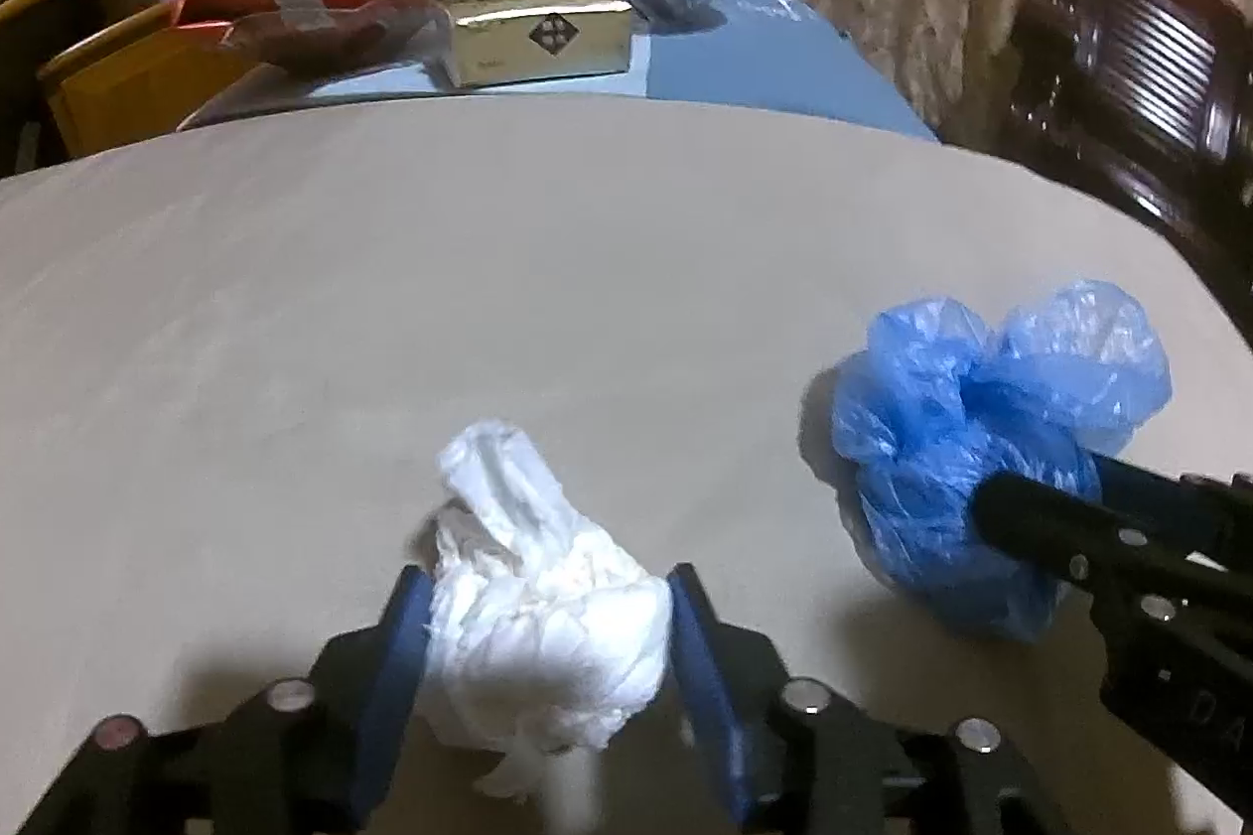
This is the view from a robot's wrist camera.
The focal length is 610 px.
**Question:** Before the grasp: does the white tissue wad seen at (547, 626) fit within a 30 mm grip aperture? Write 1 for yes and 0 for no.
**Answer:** 0

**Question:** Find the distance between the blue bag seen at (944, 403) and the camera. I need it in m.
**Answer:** about 0.129 m

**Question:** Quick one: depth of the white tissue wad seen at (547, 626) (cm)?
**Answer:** about 10.2 cm

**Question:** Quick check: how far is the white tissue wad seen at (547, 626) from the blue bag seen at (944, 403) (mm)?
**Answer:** about 110 mm

